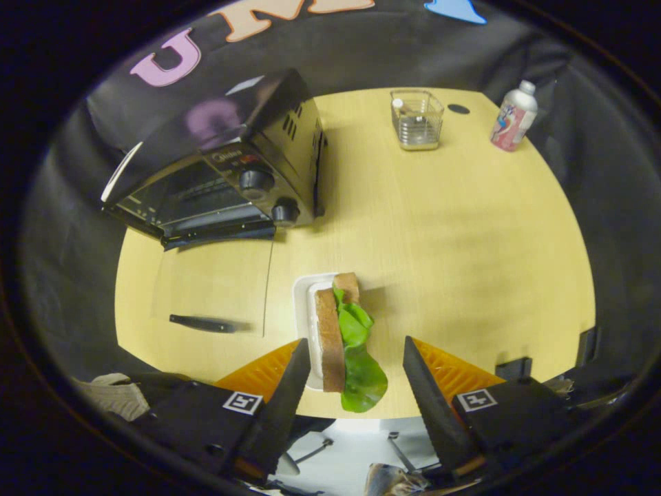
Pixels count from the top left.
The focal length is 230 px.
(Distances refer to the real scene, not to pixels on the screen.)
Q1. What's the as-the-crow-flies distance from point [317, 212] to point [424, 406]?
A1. 30.6 centimetres

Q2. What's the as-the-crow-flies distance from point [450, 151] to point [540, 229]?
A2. 22.5 centimetres

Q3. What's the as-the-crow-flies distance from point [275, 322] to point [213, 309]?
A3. 12.4 centimetres

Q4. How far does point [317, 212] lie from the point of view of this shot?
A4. 33.5 centimetres

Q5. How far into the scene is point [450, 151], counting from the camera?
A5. 33.6 centimetres

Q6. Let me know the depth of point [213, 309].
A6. 32.9 centimetres

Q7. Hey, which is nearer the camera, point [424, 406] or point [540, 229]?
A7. point [424, 406]

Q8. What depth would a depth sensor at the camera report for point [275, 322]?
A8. 29.6 centimetres

